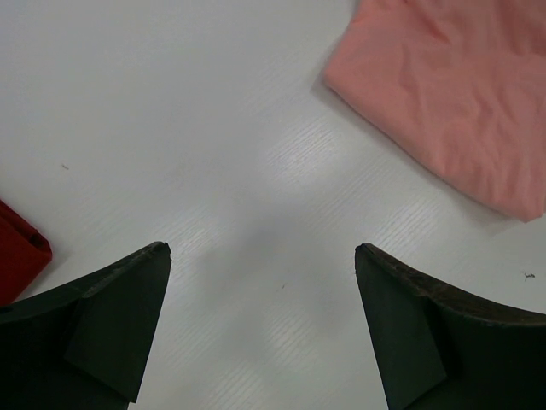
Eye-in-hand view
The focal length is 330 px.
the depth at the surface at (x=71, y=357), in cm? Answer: About 8 centimeters.
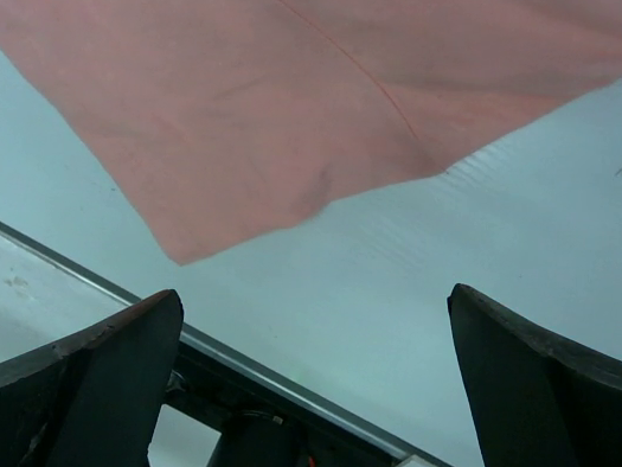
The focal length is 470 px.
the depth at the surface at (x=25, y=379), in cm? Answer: About 8 centimeters.
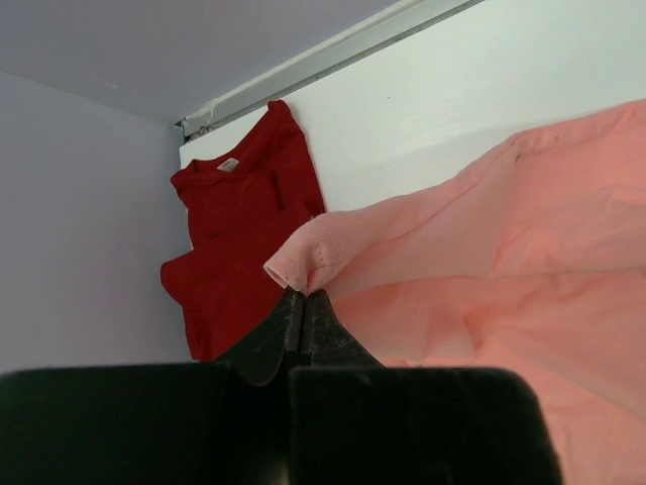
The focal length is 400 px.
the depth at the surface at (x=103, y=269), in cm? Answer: About 44 centimeters.
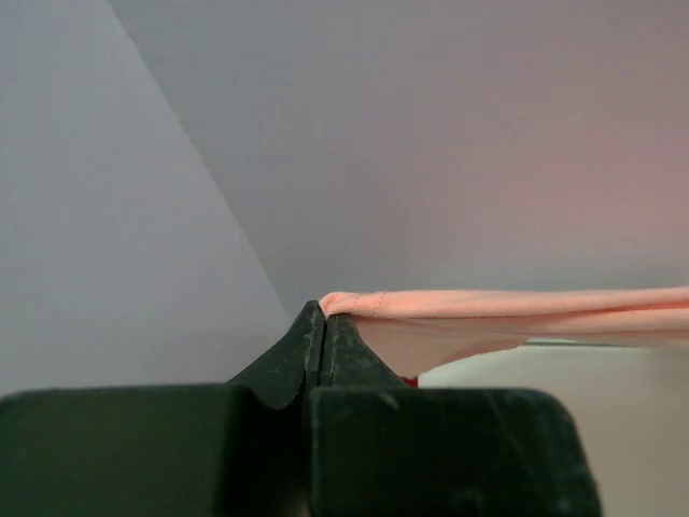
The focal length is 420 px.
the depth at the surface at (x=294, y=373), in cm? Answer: About 9 centimeters.
